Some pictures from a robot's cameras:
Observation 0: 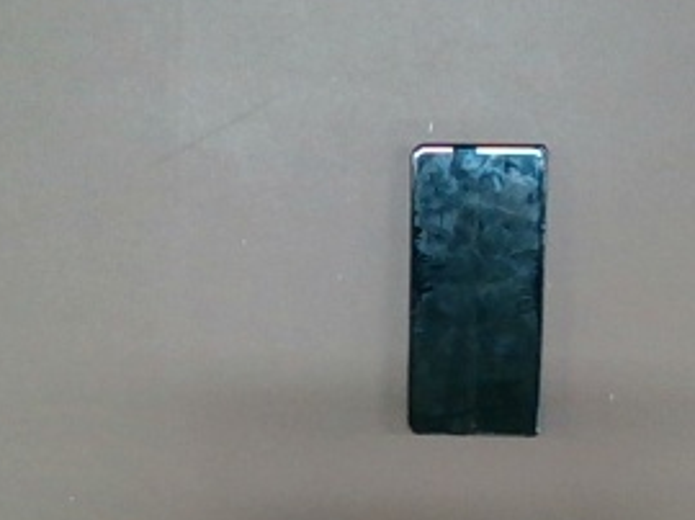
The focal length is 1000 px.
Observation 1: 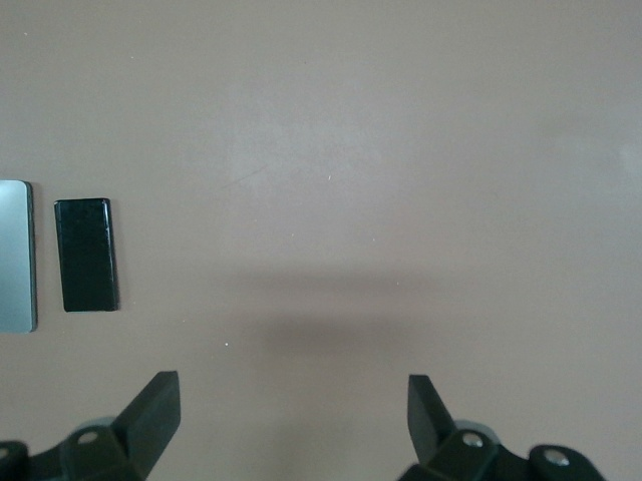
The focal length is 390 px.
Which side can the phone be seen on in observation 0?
right
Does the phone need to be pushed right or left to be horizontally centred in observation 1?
right
